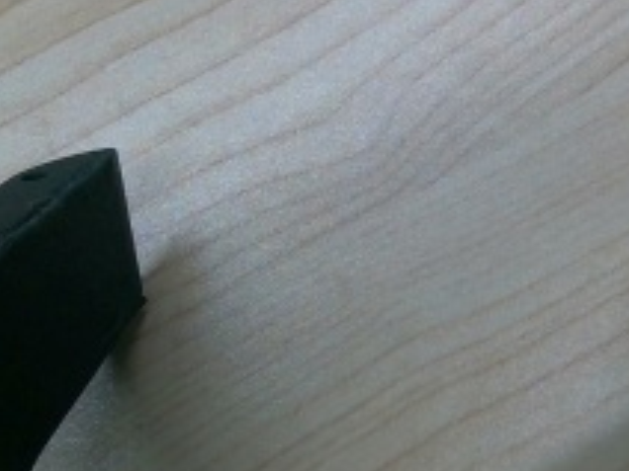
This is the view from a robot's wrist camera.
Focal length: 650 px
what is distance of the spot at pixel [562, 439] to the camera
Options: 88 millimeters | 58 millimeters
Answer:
88 millimeters
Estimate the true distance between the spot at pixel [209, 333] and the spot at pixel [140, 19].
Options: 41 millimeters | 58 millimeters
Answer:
58 millimeters
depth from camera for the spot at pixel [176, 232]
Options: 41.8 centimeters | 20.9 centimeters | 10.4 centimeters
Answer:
10.4 centimeters
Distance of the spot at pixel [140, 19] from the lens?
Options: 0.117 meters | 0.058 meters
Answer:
0.117 meters
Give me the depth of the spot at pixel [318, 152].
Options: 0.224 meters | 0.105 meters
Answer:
0.105 meters
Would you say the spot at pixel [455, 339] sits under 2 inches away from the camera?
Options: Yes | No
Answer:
No
